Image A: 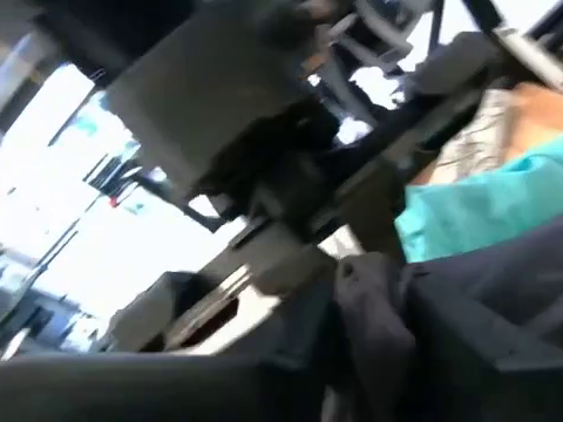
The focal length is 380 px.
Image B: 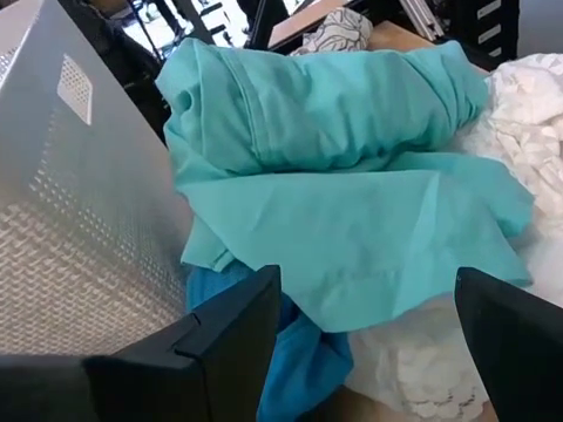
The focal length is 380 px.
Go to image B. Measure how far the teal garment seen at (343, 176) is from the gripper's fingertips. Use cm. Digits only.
10.7
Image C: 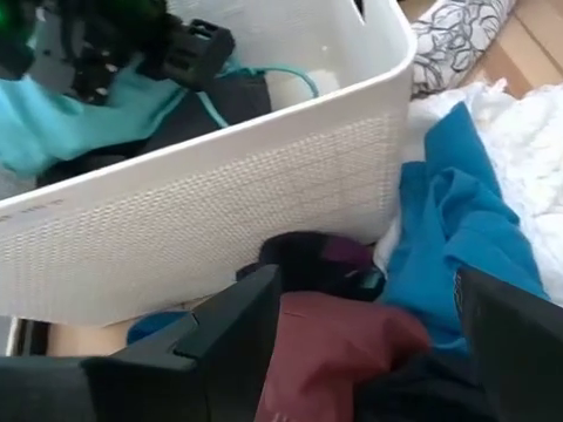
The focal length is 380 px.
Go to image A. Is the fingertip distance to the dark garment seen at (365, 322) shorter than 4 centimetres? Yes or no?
Yes.
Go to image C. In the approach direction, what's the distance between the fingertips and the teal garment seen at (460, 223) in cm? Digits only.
16.7
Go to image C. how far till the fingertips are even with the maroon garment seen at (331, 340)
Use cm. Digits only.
10.0
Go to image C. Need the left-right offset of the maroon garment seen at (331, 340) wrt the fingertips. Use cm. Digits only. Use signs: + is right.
-1.2
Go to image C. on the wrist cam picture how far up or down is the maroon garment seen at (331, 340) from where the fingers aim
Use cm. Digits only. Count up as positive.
-10.0
